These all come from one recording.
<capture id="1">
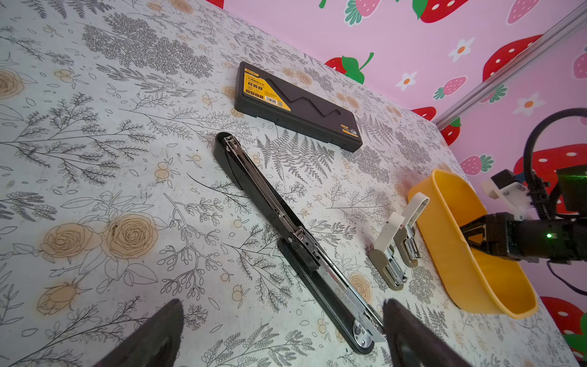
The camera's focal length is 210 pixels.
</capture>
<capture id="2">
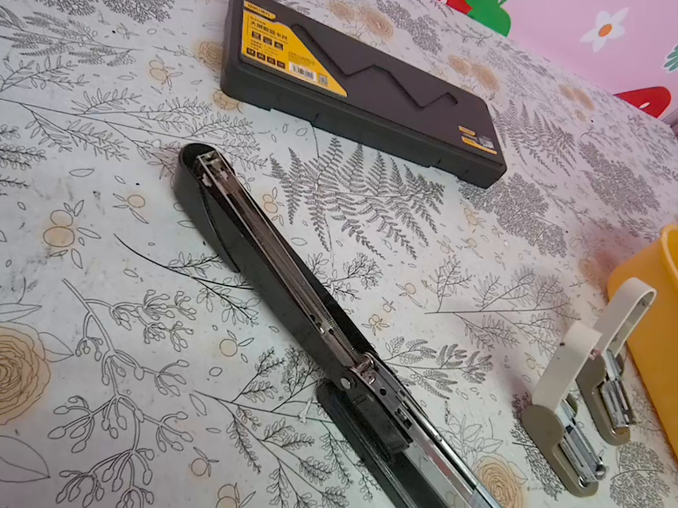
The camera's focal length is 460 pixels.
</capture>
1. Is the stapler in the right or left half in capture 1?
right
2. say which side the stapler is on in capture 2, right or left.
right
